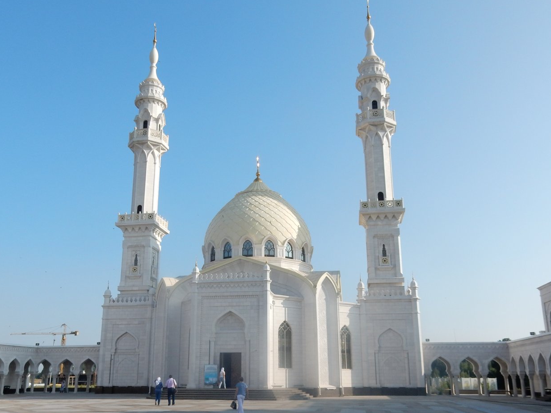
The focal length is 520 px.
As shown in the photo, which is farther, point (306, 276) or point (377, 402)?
point (306, 276)

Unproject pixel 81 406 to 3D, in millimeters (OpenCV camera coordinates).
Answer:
(-8424, 8676, 21953)

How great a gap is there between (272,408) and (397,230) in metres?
19.2

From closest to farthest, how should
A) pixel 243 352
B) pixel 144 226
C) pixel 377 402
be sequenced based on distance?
pixel 377 402
pixel 243 352
pixel 144 226

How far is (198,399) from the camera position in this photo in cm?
2776

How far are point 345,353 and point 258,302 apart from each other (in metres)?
7.24

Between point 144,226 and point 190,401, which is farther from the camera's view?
point 144,226

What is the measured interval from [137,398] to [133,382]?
6.81m

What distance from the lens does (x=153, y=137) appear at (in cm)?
4074

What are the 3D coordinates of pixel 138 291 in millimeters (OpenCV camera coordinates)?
(-10194, 6334, 38142)

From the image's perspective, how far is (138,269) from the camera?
38523 millimetres

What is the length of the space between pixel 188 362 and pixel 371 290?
13193mm

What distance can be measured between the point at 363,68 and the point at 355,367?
75.3ft

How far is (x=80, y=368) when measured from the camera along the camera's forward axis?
41602 millimetres

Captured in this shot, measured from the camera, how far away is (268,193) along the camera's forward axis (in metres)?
42.4

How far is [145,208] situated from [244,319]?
1358cm

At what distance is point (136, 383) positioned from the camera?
3578cm

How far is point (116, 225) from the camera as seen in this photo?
129 feet

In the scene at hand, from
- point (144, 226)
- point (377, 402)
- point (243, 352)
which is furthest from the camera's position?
point (144, 226)

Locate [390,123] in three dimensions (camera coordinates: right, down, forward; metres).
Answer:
(8.62, -6.22, 39.51)

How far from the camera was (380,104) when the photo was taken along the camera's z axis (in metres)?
40.3

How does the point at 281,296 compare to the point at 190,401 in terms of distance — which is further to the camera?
the point at 281,296

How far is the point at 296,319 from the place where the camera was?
32.7 meters
